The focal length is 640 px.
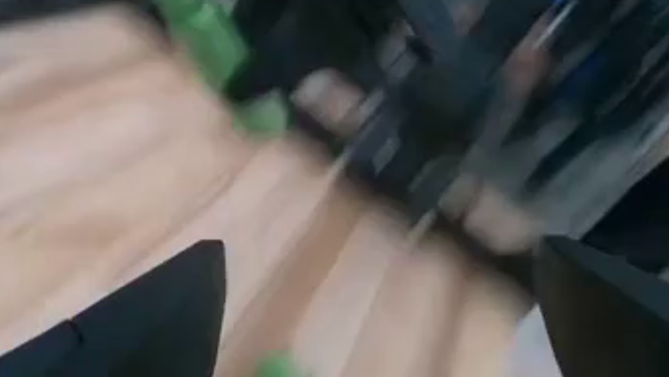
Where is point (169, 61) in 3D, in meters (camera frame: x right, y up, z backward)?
(-0.176, 0.136, -0.671)

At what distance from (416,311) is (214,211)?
0.199 metres

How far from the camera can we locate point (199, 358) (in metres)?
0.091

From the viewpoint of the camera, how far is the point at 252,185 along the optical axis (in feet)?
1.904

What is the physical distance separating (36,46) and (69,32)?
5.3 centimetres

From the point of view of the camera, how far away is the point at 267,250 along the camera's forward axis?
523mm

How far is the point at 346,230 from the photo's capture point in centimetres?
61.2

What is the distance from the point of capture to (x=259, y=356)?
1.417ft

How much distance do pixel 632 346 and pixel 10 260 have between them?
0.377m

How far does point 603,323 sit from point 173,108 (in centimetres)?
56.0

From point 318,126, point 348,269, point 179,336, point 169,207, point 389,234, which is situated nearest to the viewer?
point 179,336

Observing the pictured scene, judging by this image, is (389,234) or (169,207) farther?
(389,234)

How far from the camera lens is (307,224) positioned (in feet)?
1.908

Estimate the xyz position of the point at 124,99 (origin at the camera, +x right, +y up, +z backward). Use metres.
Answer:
(-0.191, 0.081, -0.572)

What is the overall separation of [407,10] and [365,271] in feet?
1.039

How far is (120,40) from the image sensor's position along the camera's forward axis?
64.9cm

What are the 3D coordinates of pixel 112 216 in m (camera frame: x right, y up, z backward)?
(-0.157, -0.020, -0.452)

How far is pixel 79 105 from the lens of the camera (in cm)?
52.8

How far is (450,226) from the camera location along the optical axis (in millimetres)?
691

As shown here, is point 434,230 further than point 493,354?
Yes

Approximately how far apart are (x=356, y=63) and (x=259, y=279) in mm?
219

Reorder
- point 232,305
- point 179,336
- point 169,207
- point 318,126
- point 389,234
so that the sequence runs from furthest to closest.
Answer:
point 318,126 > point 389,234 > point 169,207 > point 232,305 > point 179,336

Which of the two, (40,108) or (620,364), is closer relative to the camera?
(620,364)
